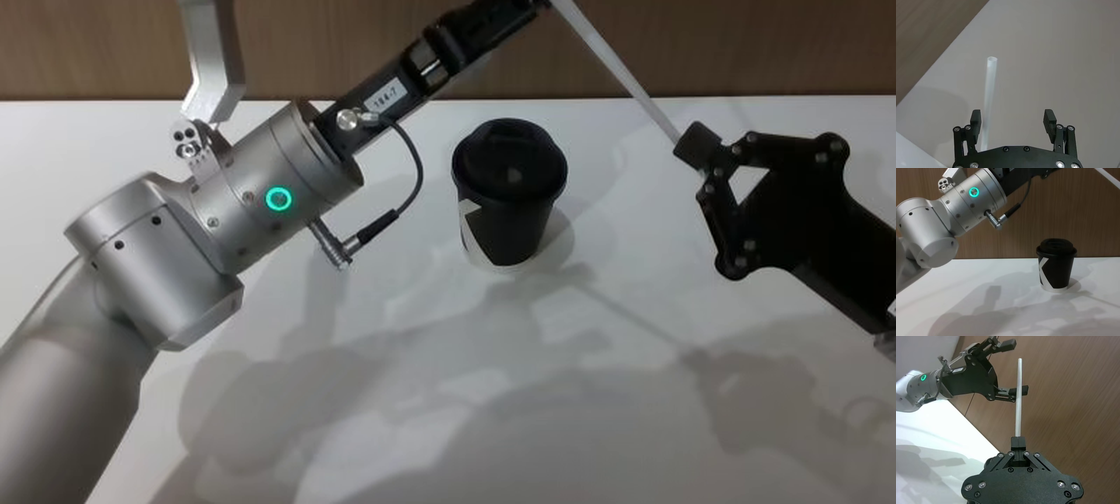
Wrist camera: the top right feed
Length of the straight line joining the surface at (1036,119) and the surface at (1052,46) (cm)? 34.3 centimeters.
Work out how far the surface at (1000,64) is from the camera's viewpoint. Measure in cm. 68.6 centimeters.
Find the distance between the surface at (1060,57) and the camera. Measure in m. 0.709 meters.
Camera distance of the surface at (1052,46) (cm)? 70.8 centimeters.
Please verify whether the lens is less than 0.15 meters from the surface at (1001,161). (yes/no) Yes.
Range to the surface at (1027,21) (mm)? 702 millimeters.
